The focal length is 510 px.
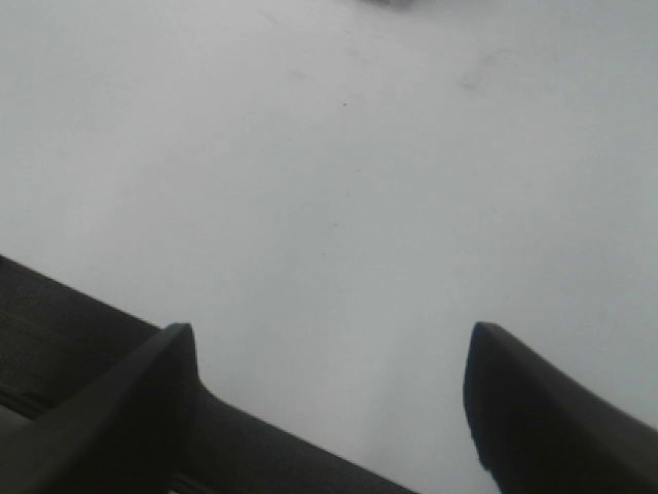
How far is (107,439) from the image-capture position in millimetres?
75

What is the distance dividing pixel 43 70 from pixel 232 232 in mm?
210

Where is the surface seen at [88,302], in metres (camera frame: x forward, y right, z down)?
(0.356, -0.165, 0.052)

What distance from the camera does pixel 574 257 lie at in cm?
38.1

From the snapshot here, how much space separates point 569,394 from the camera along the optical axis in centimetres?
8.9

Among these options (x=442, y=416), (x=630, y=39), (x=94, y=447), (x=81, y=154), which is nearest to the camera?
(x=94, y=447)

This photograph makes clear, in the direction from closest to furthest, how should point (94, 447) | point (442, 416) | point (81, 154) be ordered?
point (94, 447) → point (442, 416) → point (81, 154)

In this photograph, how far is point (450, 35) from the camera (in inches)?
17.77

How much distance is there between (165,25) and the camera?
440 mm

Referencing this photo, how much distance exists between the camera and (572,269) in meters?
0.378

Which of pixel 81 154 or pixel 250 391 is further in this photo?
pixel 81 154

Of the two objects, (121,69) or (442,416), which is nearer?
(442,416)

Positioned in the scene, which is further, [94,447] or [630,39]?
[630,39]

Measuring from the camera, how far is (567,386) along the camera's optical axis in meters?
0.092

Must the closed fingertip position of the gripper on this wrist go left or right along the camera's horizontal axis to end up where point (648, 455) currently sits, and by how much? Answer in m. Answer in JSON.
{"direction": "right", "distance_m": 0.044}

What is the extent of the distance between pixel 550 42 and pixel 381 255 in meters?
0.252

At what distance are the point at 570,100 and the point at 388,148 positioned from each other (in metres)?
0.162

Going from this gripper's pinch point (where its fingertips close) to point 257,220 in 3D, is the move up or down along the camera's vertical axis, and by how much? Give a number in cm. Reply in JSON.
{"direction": "up", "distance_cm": 3.6}

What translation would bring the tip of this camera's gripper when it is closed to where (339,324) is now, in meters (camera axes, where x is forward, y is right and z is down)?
(0.235, 0.007, 0.037)

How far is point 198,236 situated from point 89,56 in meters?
0.185

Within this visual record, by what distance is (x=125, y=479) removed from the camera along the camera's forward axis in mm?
84

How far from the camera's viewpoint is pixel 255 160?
39.9 centimetres

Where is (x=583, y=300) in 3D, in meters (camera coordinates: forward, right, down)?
(0.370, 0.182, 0.052)

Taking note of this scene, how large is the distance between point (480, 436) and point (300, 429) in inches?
9.49

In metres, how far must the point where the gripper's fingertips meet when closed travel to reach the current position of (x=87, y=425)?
0.058

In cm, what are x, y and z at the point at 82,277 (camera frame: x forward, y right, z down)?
(36.1, -17.2, 3.5)

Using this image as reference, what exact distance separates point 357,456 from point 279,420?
2.14 inches
